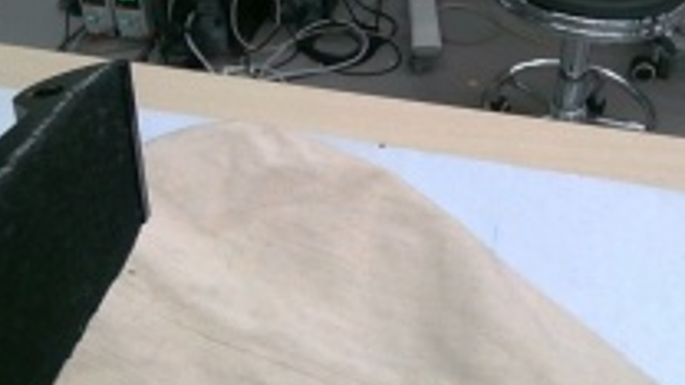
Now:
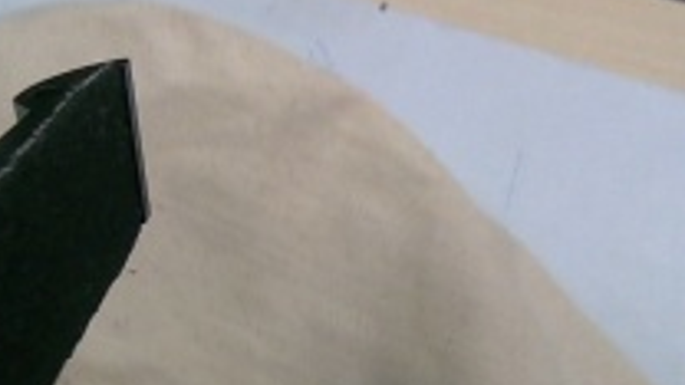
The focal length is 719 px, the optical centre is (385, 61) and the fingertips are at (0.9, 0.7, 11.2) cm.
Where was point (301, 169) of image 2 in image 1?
[354, 216]
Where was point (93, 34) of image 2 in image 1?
[219, 141]
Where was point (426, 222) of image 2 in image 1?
[439, 238]
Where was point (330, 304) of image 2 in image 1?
[385, 297]
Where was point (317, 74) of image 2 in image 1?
[357, 160]
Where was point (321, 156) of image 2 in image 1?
[366, 208]
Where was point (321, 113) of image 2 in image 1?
[362, 181]
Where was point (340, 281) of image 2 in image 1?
[389, 283]
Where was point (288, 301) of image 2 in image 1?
[357, 297]
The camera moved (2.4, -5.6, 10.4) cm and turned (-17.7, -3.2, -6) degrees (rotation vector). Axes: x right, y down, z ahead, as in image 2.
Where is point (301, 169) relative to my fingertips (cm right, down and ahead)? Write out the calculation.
In image 1: (354, 216)
Lens distortion: small
With the camera's turn undone = (354, 216) rotated by (17.7, 3.2, 6) degrees = (390, -10)
Parallax in y = -10 - 169 = -179 px
Pixels from centre = -10 - 61 = -71 px
Depth = (focal length * move down - pixels from centre * move ahead) / parallax = (719 * (-5.6) - (-71) * 10.4) / (-179) = (-4026.4 - (-738.4)) / (-179) = -3288 / (-179) = 18.4 cm
Right of the camera = (x - centre x) * depth / focal length = (301 - 385) * 18.4 / 719 = -2.1 cm
Down from the camera = (y - centre y) * depth / focal length = (169 - 61) * 18.4 / 719 = 2.8 cm
From the fingertips = (right, down, depth) - fingertips = (-2.1, 2.8, 18.4) - (0.9, 0.7, 11.2) = (-3.0, 2.1, 7.2) cm
Would closing now pinch that exact spot? no
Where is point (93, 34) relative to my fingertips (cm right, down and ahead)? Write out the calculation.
In image 1: (219, 141)
Lens distortion: small
With the camera's turn undone = (219, 141) rotated by (17.7, 3.2, 6) degrees = (263, -99)
Parallax in x = 263 - 93 = 170 px
Pixels from centre = 263 - 385 = -122 px
Depth = (focal length * move right - pixels from centre * move ahead) / parallax = (719 * 2.4 - (-122) * 10.4) / 170 = (1725.6 - (-1268.8)) / 170 = 2994.4 / 170 = 17.6 cm
Right of the camera = (x - centre x) * depth / focal length = (93 - 385) * 17.6 / 719 = -7.1 cm
Down from the camera = (y - centre y) * depth / focal length = (34 - 61) * 17.6 / 719 = -0.7 cm
From the fingertips = (right, down, depth) - fingertips = (-7.1, -0.7, 17.6) - (0.9, 0.7, 11.2) = (-8.0, -1.4, 6.4) cm
Would closing now pinch that exact spot? no
